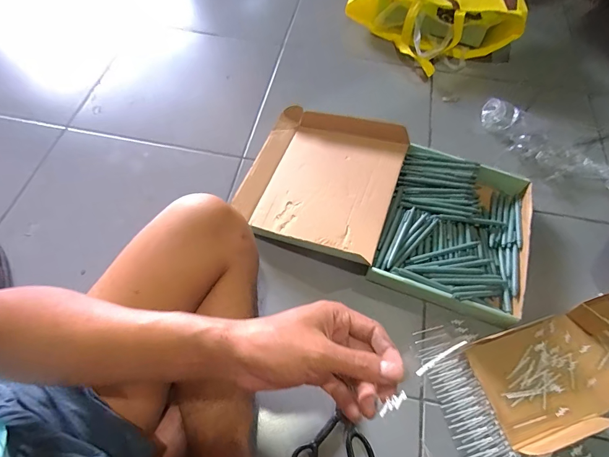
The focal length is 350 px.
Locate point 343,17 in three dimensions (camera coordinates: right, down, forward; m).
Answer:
(0.106, -0.578, 0.969)

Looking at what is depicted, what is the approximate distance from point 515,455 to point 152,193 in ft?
2.538

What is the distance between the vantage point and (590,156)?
796mm

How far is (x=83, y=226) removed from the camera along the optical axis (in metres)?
0.696

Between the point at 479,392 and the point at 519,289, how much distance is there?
18.5 centimetres

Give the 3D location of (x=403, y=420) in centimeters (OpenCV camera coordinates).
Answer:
(15.3, 29.6, 54.6)

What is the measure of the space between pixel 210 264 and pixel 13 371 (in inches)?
8.14

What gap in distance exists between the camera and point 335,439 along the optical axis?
531 millimetres

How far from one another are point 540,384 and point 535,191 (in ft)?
1.290

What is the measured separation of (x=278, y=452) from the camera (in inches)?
21.10

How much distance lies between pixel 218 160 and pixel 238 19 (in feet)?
2.895

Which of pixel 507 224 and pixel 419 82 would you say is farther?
pixel 419 82

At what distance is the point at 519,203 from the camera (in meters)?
0.709

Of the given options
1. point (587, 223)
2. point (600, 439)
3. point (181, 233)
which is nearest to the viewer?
point (181, 233)

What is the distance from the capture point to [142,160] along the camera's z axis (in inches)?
30.03

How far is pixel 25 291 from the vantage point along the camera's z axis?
1.078ft

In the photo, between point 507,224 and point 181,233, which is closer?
point 181,233

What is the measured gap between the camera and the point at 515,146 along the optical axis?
776 mm

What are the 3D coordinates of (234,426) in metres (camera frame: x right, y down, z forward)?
(-0.087, 0.246, 0.440)

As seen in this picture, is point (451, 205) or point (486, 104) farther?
point (486, 104)

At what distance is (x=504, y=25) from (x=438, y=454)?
0.996 m

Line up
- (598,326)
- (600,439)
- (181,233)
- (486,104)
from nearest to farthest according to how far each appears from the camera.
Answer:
1. (181,233)
2. (600,439)
3. (598,326)
4. (486,104)

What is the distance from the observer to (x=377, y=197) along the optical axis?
67.9 centimetres
